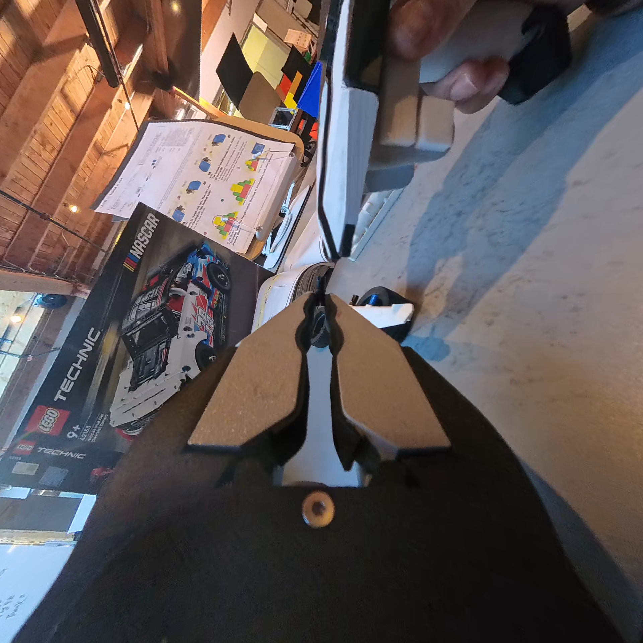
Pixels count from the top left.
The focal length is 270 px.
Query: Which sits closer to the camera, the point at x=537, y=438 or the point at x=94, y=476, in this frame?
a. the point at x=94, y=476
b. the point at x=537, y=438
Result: b. the point at x=537, y=438
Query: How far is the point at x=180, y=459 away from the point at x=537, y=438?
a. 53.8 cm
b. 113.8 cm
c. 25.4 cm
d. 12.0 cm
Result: d. 12.0 cm
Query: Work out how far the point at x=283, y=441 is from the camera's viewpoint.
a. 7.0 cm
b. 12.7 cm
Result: a. 7.0 cm
